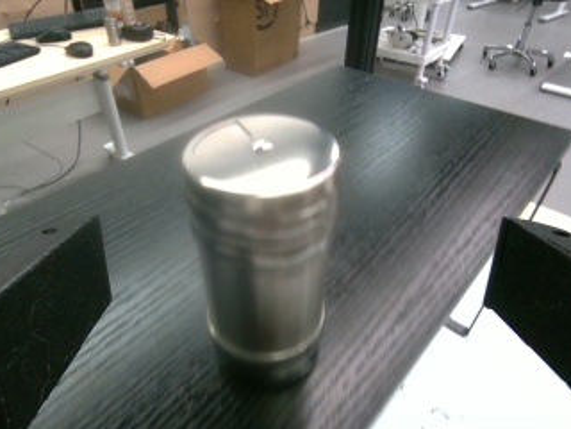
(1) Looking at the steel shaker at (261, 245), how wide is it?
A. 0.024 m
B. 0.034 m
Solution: B
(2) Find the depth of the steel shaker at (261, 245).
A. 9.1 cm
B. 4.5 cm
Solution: A
